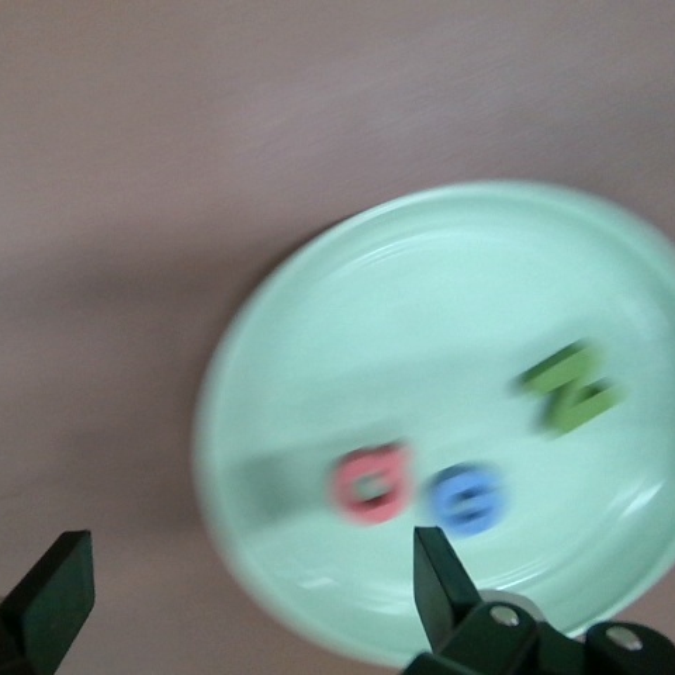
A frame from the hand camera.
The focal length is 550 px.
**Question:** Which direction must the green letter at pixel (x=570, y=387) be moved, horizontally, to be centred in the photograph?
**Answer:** left

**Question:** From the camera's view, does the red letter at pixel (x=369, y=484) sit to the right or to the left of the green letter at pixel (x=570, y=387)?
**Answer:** left

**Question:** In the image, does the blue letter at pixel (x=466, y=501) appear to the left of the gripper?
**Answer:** No.

